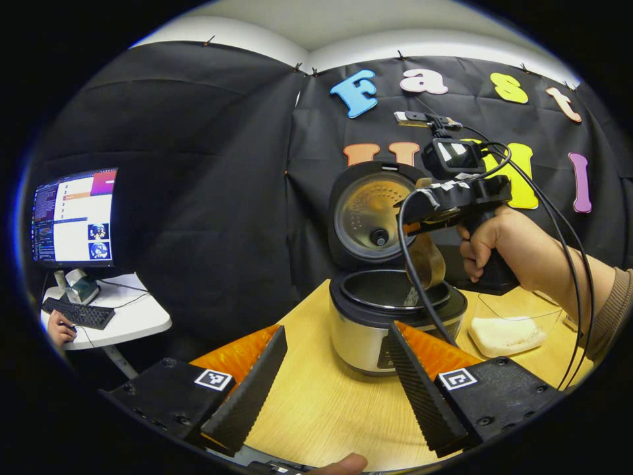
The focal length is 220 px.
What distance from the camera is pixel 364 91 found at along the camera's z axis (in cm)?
76.0

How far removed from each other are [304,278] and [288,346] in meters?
0.583

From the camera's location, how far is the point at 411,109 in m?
0.670

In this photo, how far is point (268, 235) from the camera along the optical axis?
2.949 ft

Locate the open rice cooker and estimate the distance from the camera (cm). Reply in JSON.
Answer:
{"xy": [395, 315], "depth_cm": 23.4}

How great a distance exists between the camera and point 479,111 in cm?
48.9

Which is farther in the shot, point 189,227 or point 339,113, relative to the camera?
point 339,113

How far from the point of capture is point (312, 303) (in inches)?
22.93

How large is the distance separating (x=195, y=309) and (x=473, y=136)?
52.56 inches

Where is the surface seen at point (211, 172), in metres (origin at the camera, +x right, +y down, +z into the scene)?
(-0.434, -0.295, 0.736)

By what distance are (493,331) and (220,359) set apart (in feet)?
1.608

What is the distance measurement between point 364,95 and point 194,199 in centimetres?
91.8

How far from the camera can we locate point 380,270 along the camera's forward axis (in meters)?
0.402

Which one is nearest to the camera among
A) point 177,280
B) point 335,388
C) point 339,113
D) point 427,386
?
point 427,386

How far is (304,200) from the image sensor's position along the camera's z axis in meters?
0.907

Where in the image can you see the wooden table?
(322, 410)

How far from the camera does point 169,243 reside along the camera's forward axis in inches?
25.74

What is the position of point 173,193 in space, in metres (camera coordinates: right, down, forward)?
(-0.558, -0.189, 0.649)

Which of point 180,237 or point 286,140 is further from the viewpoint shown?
point 286,140
